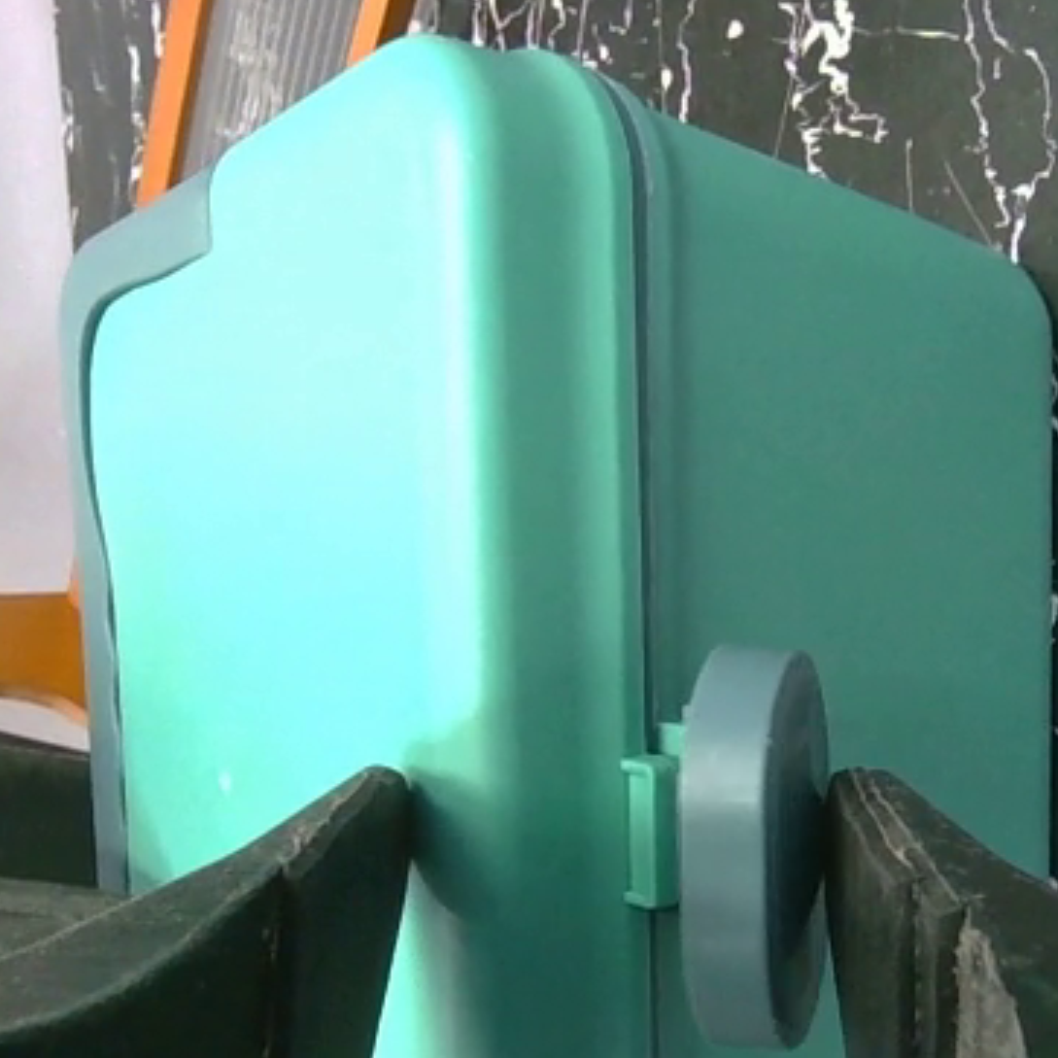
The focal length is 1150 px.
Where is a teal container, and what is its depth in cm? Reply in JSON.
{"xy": [499, 394], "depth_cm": 14.2}
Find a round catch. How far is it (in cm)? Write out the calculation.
Location: (753, 765)
Endpoints: (753, 651), (753, 1044)
Size in the image = 1044 - 651 = 393 px
True size ≈ 4.6 cm
Depth = focal length × true size / size in the image = 1150 × 4.6 / 393 = 13.5 cm
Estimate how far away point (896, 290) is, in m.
0.200
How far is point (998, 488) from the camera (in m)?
0.226
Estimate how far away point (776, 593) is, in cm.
17.8
